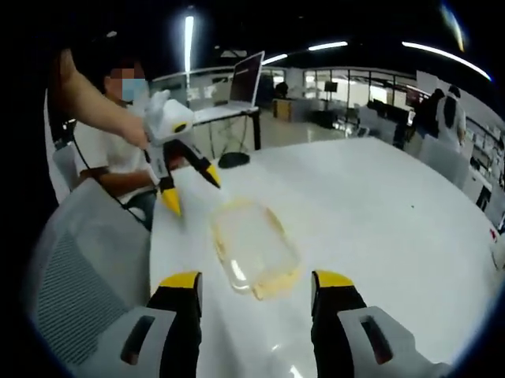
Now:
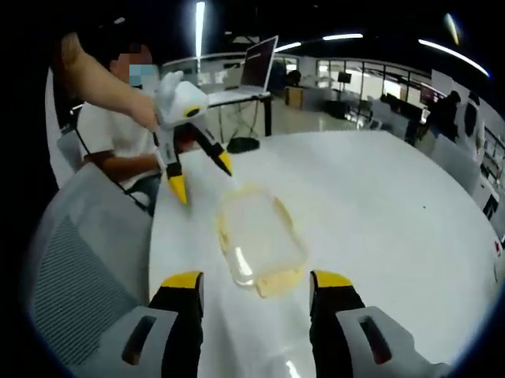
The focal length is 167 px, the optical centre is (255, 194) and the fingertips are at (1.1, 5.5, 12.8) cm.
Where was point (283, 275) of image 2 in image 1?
[278, 279]
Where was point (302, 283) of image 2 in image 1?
[297, 286]
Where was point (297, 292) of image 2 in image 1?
[293, 294]
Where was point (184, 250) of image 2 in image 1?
[181, 260]
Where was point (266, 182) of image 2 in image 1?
[256, 195]
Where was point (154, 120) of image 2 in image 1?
[144, 138]
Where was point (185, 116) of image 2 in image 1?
[173, 132]
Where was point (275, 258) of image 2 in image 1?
[269, 264]
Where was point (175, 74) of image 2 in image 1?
[163, 93]
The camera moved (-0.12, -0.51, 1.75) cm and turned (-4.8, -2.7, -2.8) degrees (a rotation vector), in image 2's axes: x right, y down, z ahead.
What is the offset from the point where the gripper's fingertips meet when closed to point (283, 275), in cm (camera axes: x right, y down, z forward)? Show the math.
Same point in image 1: (278, 279)
Lens distortion: small
Corrected for the turn = (278, 279) rotated by (4.8, 2.7, 2.8) degrees = (281, 264)
Disparity in y = 264 - 275 = -11 px
Pixels from centre = 264 - 194 = 70 px
Depth = (focal length * move down - pixels from centre * move ahead) / disparity = (167 * (-0.51) - 70 * 1.75) / (-11) = (-85.17 - 122.5) / (-11) = -207.67 / (-11) = 18.9 cm
Right of the camera ~ 3.5 cm
Down from the camera ~ 10.2 cm
From the fingertips = (right, down, depth) - fingertips = (3.5, 10.2, 18.9) - (1.1, 5.5, 12.8) = (2.4, 4.7, 6.1) cm
Would the fingertips close on that exact spot? no
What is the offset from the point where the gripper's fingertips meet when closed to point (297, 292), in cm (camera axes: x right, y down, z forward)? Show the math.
Same point in image 1: (293, 294)
Lens distortion: large, but it has little effect on this depth
Corrected for the turn = (293, 294) rotated by (4.8, 2.7, 2.8) degrees = (295, 279)
Disparity in y = 279 - 292 = -13 px
Pixels from centre = 279 - 194 = 85 px
Depth = (focal length * move down - pixels from centre * move ahead) / disparity = (167 * (-0.51) - 85 * 1.75) / (-13) = (-85.17 - 148.75) / (-13) = -233.92 / (-13) = 18.0 cm
Right of the camera ~ 5.3 cm
Down from the camera ~ 12.4 cm
From the fingertips = (right, down, depth) - fingertips = (5.3, 12.4, 18.0) - (1.1, 5.5, 12.8) = (4.2, 6.9, 5.2) cm
Would the fingertips close on that exact spot? no
